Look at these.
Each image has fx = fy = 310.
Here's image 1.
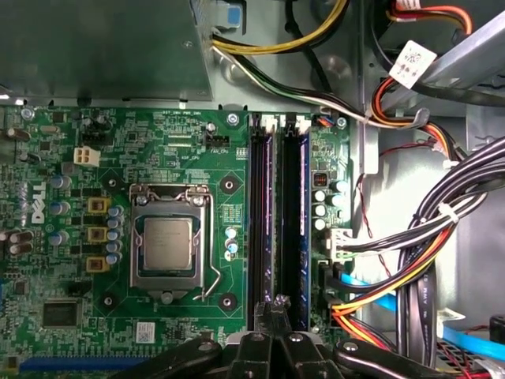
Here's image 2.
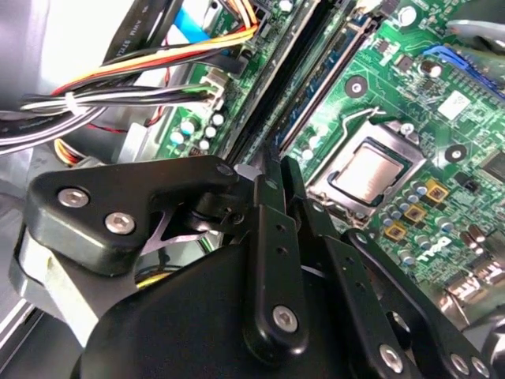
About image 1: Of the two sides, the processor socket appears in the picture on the left.
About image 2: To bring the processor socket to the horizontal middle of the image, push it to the left.
